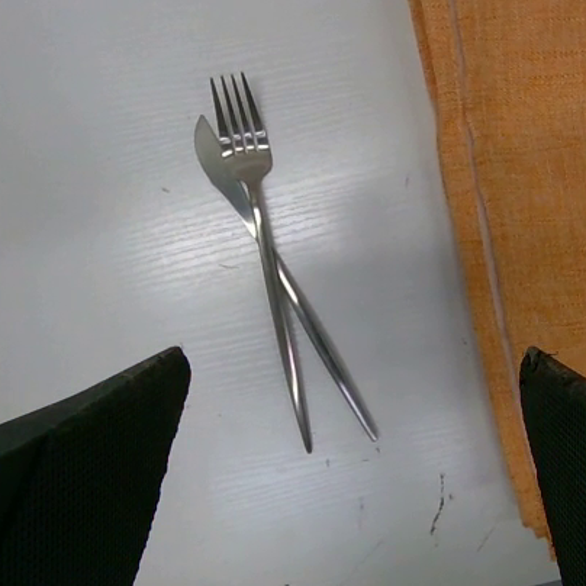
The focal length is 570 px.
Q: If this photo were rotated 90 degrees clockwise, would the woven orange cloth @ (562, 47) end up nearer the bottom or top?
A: Bottom
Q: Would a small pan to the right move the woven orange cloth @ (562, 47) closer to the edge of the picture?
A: No
